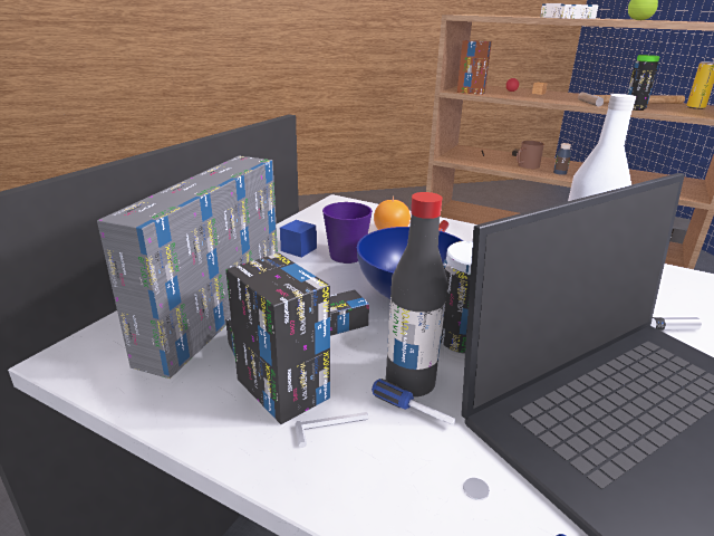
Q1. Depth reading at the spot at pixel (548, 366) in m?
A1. ~0.598 m

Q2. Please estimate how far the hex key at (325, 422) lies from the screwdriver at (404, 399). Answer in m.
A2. ~0.090 m

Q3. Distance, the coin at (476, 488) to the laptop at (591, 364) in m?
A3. ~0.251 m

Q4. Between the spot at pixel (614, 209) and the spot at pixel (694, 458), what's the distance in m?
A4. ~0.265 m

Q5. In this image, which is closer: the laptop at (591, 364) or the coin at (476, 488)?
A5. the coin

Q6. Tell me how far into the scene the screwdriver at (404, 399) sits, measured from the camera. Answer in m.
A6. ~0.557 m

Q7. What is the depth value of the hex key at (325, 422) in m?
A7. ~0.539 m

